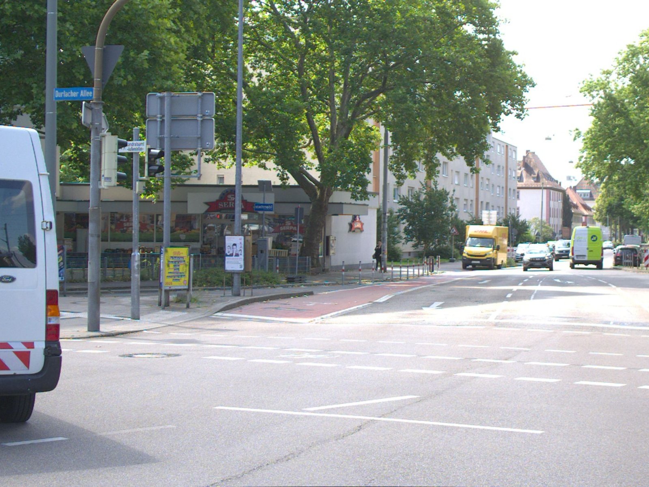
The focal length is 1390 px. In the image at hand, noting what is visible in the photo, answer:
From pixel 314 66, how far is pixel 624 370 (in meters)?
49.0

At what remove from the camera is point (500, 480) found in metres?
8.63

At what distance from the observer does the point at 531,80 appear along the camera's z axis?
2396 inches

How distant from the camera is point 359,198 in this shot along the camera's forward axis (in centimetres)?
6988

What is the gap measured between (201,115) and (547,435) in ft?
63.1

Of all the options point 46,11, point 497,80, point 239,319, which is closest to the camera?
point 239,319

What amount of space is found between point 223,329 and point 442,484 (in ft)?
50.5

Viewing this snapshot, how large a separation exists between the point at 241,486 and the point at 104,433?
2.42 meters

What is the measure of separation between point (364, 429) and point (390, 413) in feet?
2.85

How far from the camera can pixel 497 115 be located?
59.0 meters

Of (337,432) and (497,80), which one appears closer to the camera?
(337,432)

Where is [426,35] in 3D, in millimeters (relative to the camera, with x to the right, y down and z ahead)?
(4162, -8386, 56498)

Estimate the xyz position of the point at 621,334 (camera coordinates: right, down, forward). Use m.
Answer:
(4.80, 1.46, 22.41)

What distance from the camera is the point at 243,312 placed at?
28.0 m

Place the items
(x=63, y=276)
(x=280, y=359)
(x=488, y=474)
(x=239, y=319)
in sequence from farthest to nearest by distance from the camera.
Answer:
(x=239, y=319) → (x=280, y=359) → (x=63, y=276) → (x=488, y=474)

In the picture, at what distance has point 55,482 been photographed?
864 centimetres

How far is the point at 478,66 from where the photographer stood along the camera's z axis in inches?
2241

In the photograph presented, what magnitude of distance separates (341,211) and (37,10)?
38955mm

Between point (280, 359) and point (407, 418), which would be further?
point (280, 359)

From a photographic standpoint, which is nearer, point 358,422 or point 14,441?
point 14,441

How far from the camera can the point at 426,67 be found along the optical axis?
5722cm

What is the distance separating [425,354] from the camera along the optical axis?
17910mm

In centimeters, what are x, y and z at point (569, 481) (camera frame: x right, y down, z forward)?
(152, 146, 858)
